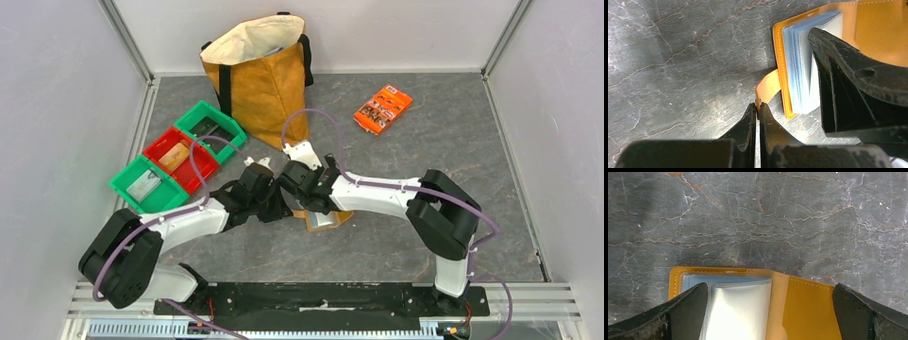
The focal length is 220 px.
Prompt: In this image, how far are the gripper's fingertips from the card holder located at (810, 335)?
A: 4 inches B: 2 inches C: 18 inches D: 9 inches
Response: B

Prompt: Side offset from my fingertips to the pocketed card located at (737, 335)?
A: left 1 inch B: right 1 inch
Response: A

